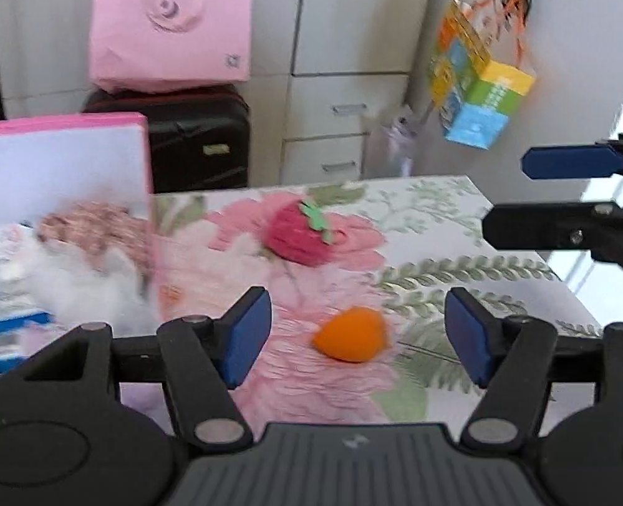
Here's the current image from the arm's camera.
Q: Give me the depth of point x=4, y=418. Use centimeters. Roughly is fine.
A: About 6 centimeters
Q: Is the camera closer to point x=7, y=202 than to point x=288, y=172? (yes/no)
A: Yes
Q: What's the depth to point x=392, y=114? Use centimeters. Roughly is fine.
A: About 123 centimeters
